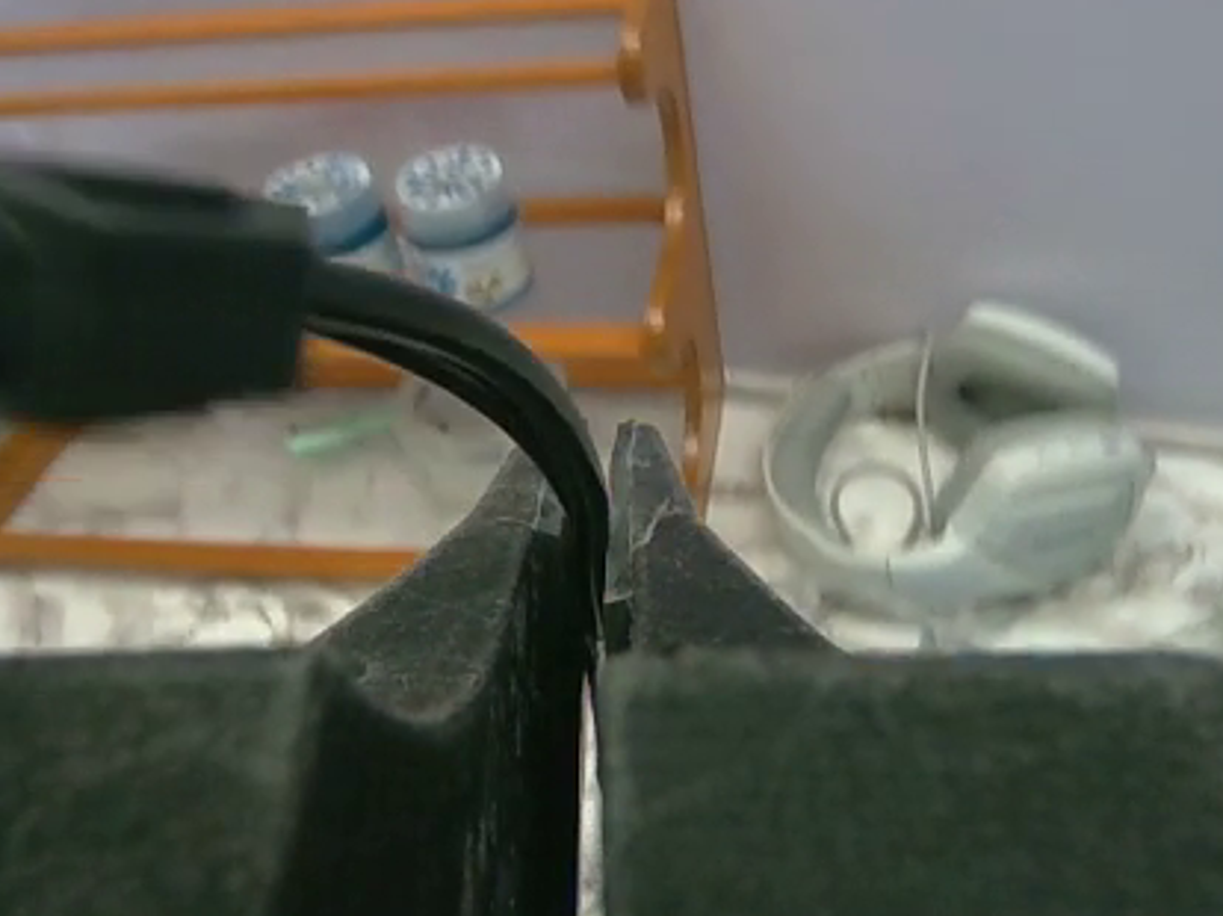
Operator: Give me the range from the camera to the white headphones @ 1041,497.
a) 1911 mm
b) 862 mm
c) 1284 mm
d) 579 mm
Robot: d
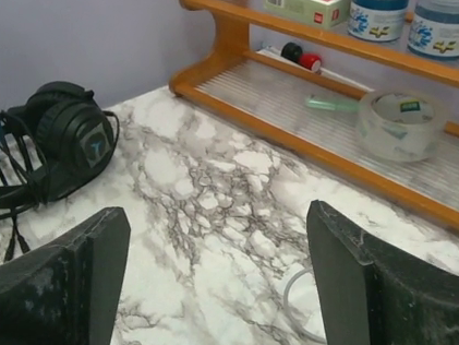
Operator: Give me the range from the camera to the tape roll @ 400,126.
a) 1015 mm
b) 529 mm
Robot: b
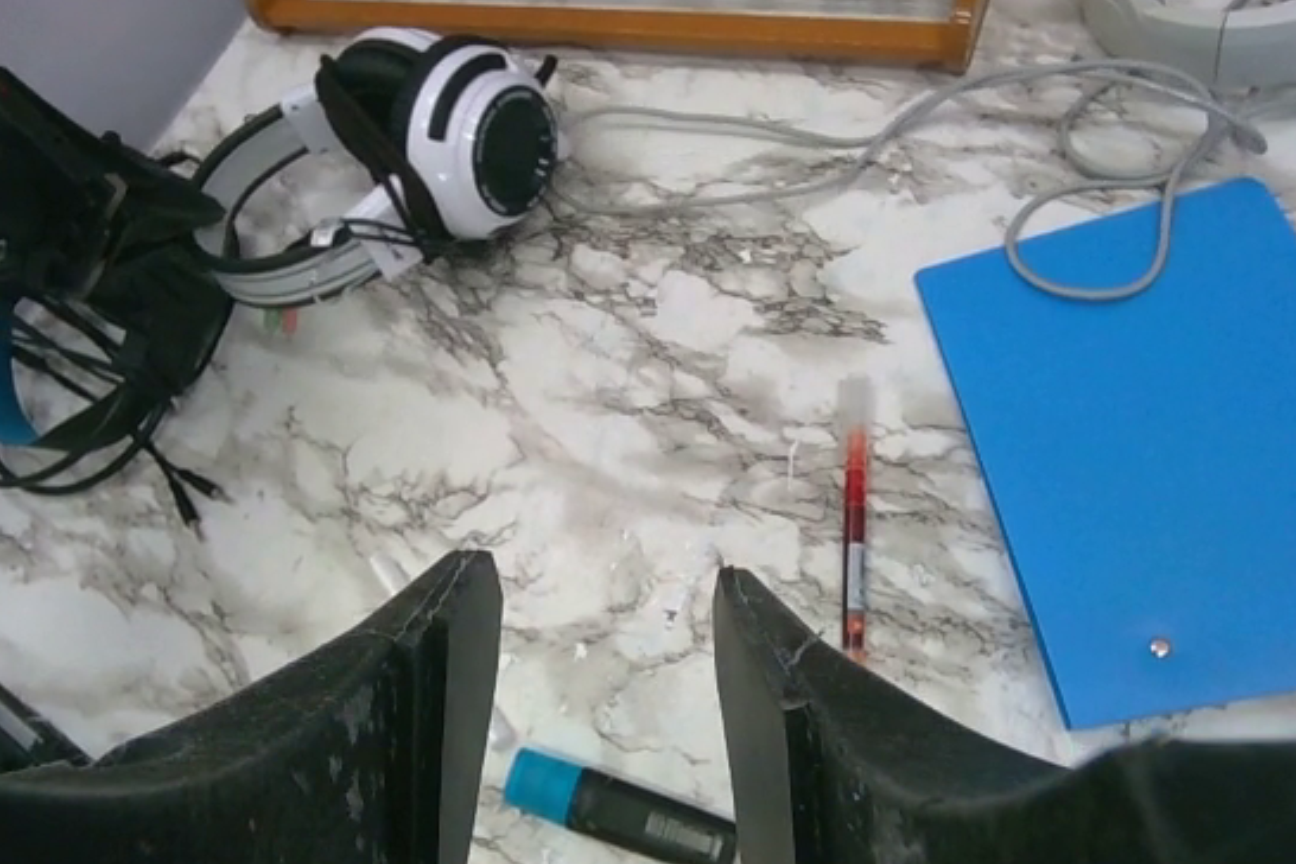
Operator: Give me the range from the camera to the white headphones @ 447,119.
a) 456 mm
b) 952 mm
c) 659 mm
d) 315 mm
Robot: a
